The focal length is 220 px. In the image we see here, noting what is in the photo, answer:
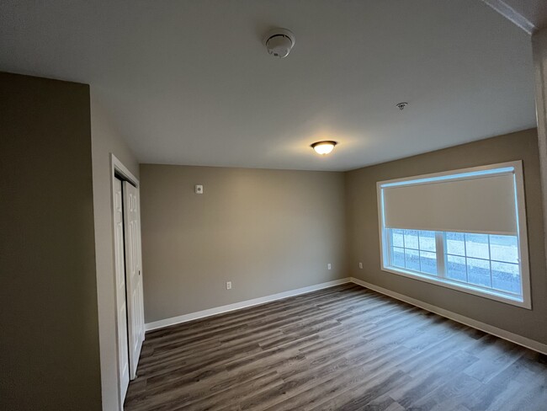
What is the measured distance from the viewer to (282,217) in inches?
165

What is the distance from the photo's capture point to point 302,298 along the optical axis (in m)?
4.05

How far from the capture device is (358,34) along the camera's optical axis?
965 millimetres

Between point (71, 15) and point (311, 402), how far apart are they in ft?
9.27

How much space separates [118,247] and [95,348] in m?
0.82

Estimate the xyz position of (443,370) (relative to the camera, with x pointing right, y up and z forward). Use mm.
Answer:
(1685, -1634, 2156)

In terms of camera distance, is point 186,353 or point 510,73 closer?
point 510,73

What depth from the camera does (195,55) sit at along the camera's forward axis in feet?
3.49

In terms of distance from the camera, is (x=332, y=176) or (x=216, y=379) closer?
(x=216, y=379)

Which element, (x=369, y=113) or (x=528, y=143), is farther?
(x=528, y=143)

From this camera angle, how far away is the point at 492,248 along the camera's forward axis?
276 centimetres

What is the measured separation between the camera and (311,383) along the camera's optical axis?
206 centimetres

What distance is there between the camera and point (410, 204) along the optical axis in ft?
11.8

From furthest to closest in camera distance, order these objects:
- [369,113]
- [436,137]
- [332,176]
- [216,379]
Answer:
[332,176] → [436,137] → [216,379] → [369,113]

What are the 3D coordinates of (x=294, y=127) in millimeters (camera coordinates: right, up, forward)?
(194, 734, 2047)

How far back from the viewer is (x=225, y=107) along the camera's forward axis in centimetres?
160

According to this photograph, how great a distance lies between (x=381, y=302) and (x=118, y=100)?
436cm

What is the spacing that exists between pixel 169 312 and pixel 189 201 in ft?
5.58

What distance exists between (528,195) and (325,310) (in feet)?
9.53

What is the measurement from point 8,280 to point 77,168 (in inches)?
25.3

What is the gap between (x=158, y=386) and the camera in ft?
6.89

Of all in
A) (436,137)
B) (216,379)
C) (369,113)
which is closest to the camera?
(369,113)

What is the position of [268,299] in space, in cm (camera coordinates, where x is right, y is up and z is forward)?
(-10, -172, 397)
